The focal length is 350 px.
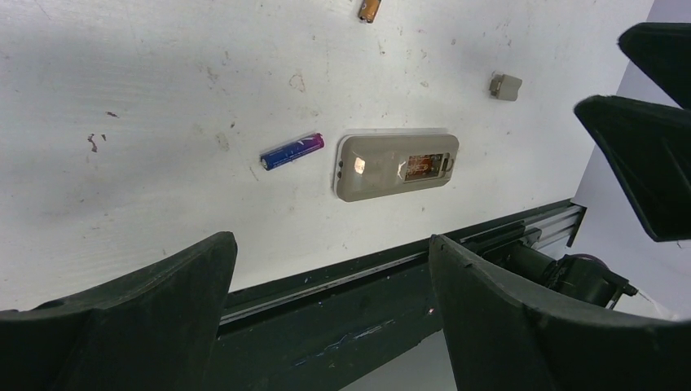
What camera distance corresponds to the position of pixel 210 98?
19.1cm

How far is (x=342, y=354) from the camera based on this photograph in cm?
36.3

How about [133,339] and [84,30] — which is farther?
[84,30]

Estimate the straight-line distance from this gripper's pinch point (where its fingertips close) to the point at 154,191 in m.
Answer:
0.108

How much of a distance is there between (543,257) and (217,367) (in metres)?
0.458

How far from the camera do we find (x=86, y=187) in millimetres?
171

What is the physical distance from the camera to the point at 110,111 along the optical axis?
16.5 cm

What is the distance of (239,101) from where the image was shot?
20.2 cm

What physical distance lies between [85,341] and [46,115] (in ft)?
0.443

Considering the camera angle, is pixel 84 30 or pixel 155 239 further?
pixel 155 239

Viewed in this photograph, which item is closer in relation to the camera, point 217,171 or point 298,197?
point 217,171

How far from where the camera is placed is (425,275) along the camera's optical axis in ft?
1.365

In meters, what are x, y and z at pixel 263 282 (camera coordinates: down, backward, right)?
(0.062, -0.264, -0.060)

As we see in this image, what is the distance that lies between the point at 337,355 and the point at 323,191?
189mm

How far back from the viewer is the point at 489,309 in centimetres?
8.7

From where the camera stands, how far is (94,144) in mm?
166

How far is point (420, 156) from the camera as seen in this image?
0.292m

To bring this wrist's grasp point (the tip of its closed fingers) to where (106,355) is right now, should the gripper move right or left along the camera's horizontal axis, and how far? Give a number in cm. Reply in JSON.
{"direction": "left", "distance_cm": 4.2}

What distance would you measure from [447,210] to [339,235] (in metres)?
0.154

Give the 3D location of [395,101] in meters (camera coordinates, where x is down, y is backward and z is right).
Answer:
(-0.078, -0.279, 0.041)

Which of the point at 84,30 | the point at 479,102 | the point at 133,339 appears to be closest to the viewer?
the point at 133,339

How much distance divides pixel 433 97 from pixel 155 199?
232mm

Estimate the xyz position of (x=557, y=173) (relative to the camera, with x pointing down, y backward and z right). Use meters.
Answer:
(-0.043, -0.564, 0.345)

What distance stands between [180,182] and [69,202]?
5.1 centimetres

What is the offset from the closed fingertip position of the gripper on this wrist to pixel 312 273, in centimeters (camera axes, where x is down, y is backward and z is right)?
(4.5, -14.7, -2.1)

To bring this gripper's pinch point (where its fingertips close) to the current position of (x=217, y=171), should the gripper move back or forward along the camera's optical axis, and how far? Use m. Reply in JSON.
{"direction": "forward", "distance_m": 0.060}

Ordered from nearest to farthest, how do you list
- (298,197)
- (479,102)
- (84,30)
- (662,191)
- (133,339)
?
(133,339) < (84,30) < (662,191) < (298,197) < (479,102)
